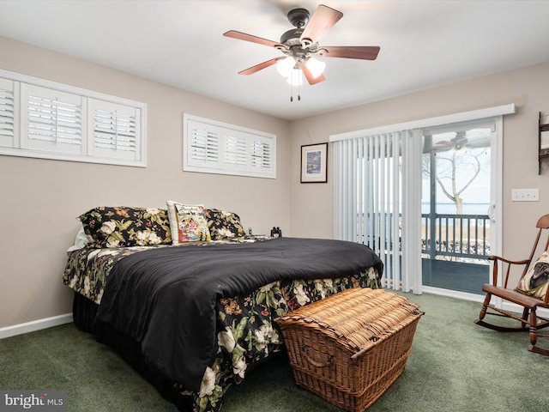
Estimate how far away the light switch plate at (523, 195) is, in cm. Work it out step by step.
Edges: (511, 195), (539, 195)
Actual span: about 27.9 cm
Span in the image = 539 - 511 = 28 px
Focal length: about 320 px
Depth = focal length * actual span / span in the image = 320 * 27.9 / 28 = 318.9 cm
